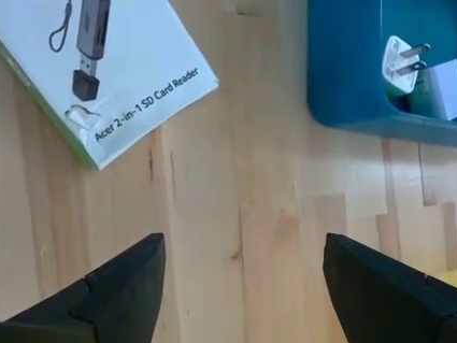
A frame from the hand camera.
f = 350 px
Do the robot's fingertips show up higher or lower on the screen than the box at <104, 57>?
lower
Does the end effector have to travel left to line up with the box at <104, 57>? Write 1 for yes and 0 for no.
1
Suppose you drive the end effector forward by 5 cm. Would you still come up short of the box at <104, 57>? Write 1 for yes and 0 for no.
1
